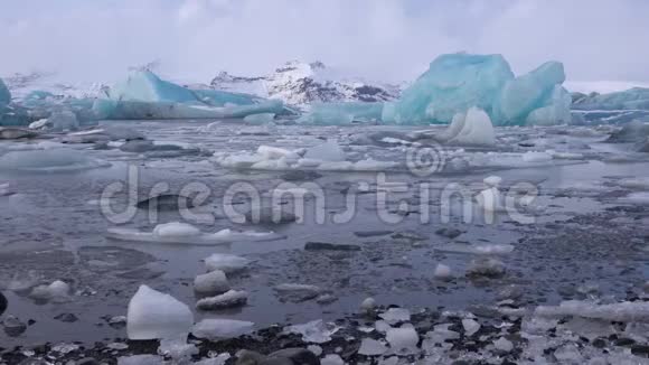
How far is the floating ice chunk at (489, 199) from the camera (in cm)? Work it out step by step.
Edge pixels: (475, 197), (501, 197)
Physical size ~ 19.5 cm
Apparent size = 501 - 475 = 26 px
Focal length ~ 590 px
Distance = focal length * physical size / apparent size = 590 * 19.5 / 26 = 442.5 cm
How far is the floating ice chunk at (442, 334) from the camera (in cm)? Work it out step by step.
Edge pixels: (426, 338), (458, 332)
Physical size ~ 11.2 cm
Apparent size = sqrt((458 - 426)**2 + (338 - 332)**2) = 33 px
Distance = focal length * physical size / apparent size = 590 * 11.2 / 33 = 200.2 cm
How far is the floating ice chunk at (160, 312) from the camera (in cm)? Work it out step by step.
Edge pixels: (126, 317), (194, 317)
Physical size ~ 23.1 cm
Apparent size = 194 - 126 = 68 px
Distance = focal length * physical size / apparent size = 590 * 23.1 / 68 = 200.4 cm
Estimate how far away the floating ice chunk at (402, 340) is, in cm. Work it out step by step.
Edge pixels: (385, 338), (419, 338)
Physical size ~ 11.3 cm
Apparent size = 419 - 385 = 34 px
Distance = focal length * physical size / apparent size = 590 * 11.3 / 34 = 196.1 cm
